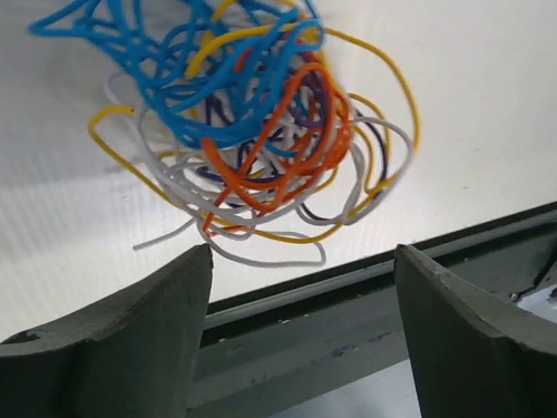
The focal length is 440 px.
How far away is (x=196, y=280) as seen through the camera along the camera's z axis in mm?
130

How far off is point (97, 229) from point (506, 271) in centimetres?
32.8

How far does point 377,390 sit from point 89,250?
1.126ft

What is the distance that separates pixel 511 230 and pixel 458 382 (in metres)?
0.279

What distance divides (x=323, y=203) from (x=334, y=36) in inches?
3.30

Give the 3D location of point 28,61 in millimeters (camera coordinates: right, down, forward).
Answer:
(-70, -41, 126)

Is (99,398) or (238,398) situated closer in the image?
(99,398)

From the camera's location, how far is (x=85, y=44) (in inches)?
5.04

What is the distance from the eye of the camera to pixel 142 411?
0.090 metres

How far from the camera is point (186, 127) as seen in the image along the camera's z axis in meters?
0.116

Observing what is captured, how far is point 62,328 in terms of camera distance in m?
0.083

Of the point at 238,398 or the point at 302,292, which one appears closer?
the point at 302,292

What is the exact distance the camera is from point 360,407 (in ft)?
1.457

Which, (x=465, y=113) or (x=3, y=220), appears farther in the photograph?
(x=465, y=113)

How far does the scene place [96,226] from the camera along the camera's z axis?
17.2 centimetres

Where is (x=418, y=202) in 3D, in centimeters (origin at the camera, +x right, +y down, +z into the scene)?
(8.0, -0.3, 24.9)

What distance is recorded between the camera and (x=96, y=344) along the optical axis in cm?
7.1
